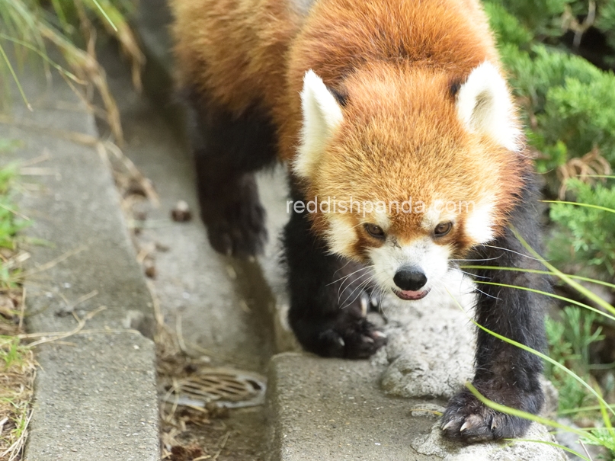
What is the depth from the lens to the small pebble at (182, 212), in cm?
447.3
